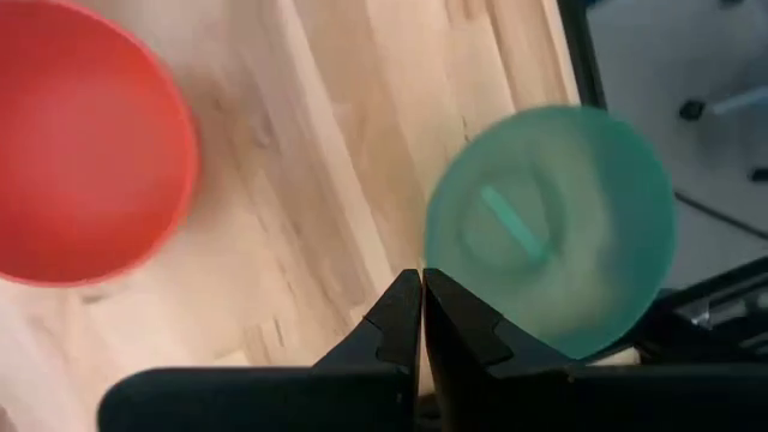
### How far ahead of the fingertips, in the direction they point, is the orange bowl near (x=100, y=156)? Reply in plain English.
169 millimeters from the fingertips.

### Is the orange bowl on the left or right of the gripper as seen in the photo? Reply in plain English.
From what I can see, left.

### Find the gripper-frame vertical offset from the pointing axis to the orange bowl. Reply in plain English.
Looks like 6 millimeters up.

